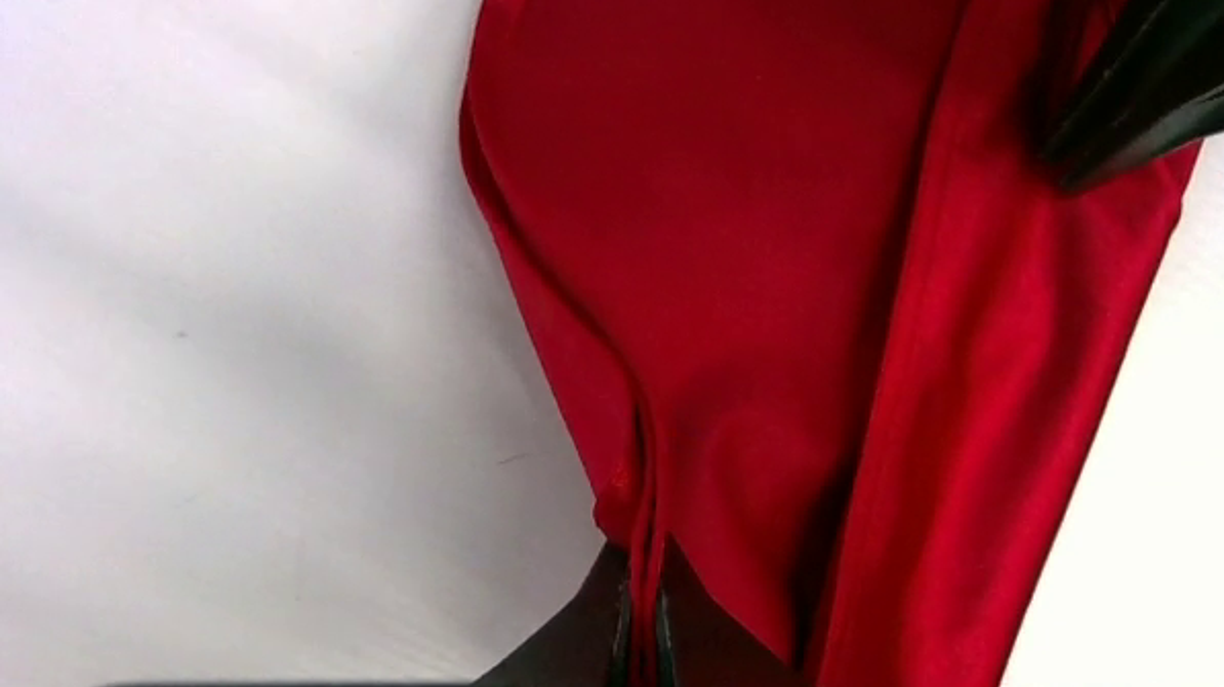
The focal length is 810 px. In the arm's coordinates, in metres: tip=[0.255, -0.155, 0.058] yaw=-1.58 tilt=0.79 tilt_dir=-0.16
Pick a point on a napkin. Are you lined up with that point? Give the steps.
Napkin: at (780, 269)
Where the gripper would land if it went straight down: (620, 524)
Offset right in the picture ≈ 0.041 m
Offset up in the picture ≈ 0.058 m
Picture right, in the arm's axes = (cos(yaw), sin(yaw)) = (cos(-1.58), sin(-1.58)) = (-0.009, -1.000)
Picture up, in the arm's axes = (-sin(yaw), cos(yaw)) = (1.000, -0.009)
Move = offset right × picture right + offset up × picture up = 0.041 × (-0.009, -1.000) + 0.058 × (1.000, -0.009) = (0.058, -0.042) m
Target = tip + move = (0.255, -0.155) + (0.058, -0.042) = (0.313, -0.197) m
Distance to move = √(0.058² + (-0.042)²) = 0.072 m
Lined up (within 0.02 m)? 0.072 ≥ 0.02, so no
